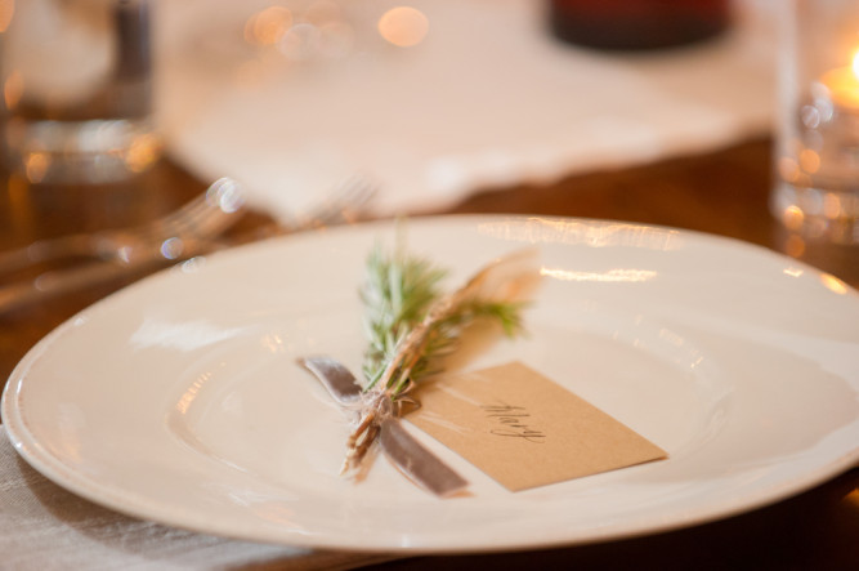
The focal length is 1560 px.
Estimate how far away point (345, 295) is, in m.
0.563
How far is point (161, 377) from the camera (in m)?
0.492
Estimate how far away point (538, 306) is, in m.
0.554
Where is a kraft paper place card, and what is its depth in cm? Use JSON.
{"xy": [526, 427], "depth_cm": 46.9}
